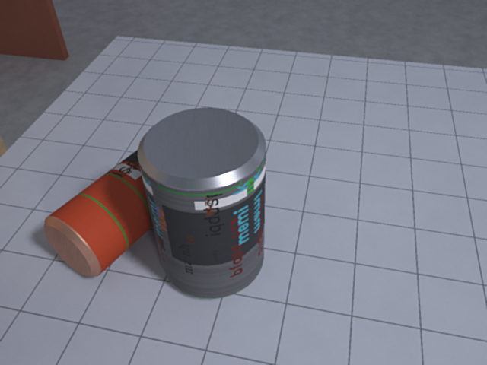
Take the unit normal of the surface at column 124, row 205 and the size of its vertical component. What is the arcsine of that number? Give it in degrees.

47

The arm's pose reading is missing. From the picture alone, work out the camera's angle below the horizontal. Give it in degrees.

43

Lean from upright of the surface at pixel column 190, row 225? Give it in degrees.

0

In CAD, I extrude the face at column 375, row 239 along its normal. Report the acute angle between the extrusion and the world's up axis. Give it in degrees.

0

